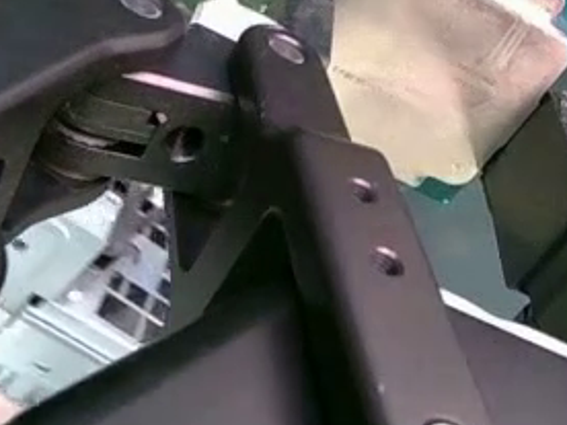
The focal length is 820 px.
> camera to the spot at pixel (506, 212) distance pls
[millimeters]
I'd say 144 millimeters.
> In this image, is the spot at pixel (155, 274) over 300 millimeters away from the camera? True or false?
True.
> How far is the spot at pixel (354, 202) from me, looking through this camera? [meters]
Maybe 0.08 meters.
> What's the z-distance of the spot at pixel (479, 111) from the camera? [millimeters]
It's roughly 146 millimeters from the lens.
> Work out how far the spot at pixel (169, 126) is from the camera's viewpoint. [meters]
0.10 meters.
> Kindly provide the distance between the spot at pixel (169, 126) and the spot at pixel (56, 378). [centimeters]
Estimated: 28 centimeters.
